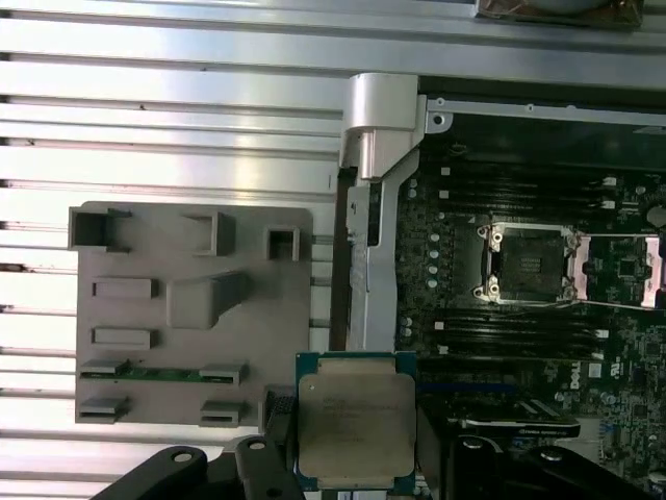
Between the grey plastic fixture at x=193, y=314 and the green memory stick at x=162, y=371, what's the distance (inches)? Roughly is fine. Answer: 7 inches.
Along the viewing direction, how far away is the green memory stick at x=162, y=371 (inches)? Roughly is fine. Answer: 15 inches.
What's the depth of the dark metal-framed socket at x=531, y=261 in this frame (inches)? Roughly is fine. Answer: 15 inches.
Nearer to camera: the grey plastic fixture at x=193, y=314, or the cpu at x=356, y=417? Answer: The cpu.
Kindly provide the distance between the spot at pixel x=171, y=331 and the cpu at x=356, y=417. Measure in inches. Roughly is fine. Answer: 11 inches.
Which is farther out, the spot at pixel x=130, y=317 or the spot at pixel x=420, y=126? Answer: The spot at pixel x=130, y=317.
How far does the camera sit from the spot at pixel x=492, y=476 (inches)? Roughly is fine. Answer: 4 inches.
